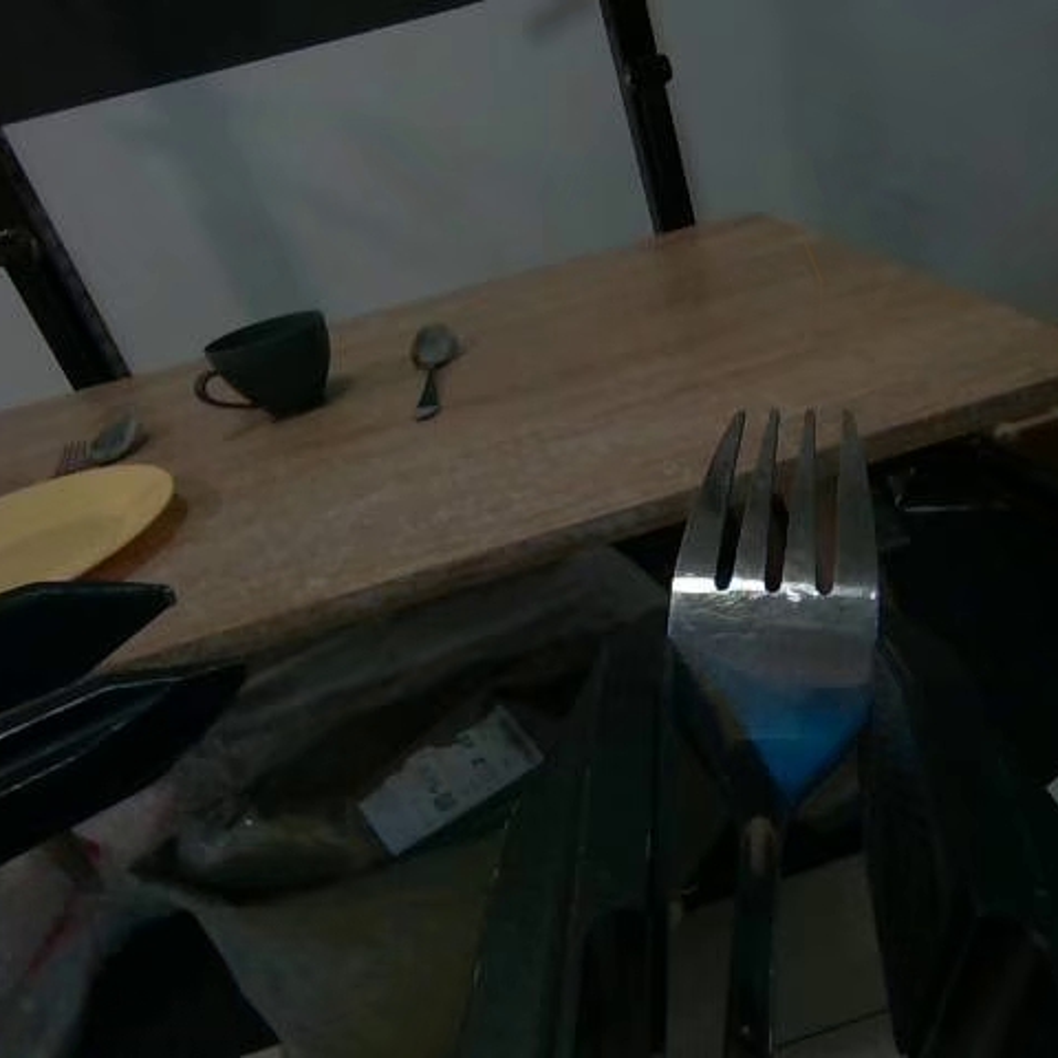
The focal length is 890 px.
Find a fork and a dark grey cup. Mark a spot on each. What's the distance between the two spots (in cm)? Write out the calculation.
Fork: at (774, 644), depth ≈ 9.7 cm
Dark grey cup: at (274, 362), depth ≈ 65.3 cm
Offset across the image ≈ 32.5 cm
Depth offset = 65.3 - 9.7 = 55.6 cm
Distance = √(offset across the image² + depth offset²) = √(32.5² + 55.6²) = 64.4 cm
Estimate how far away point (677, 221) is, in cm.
127.1
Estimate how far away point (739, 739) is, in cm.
9.3
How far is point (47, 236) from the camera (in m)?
1.173
